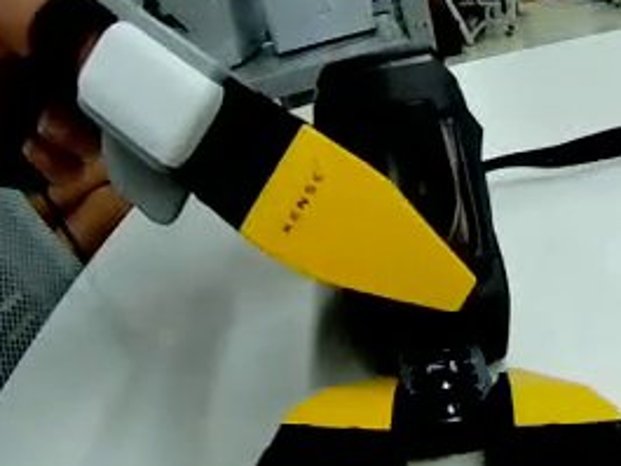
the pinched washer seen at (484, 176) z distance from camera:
not visible
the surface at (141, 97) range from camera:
0.113 m
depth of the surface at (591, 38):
0.406 m
